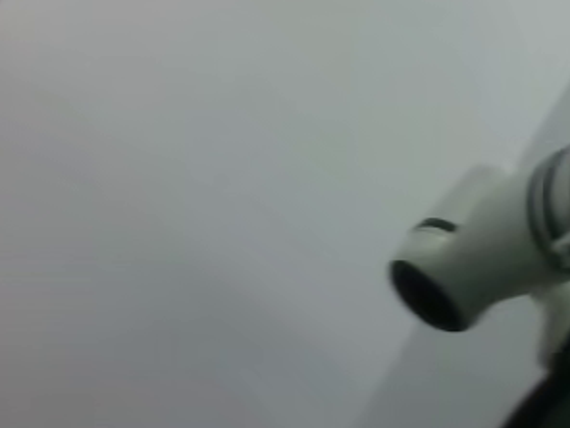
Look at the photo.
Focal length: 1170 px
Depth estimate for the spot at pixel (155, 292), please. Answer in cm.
81.3 cm.
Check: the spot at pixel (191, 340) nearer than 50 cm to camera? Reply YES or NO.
NO.
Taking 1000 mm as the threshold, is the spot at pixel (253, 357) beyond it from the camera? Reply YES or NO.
NO.
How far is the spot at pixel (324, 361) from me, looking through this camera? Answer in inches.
31.9 in.
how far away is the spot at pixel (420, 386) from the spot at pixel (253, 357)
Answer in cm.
58.5 cm.
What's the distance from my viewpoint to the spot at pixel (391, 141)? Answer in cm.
83.6 cm.
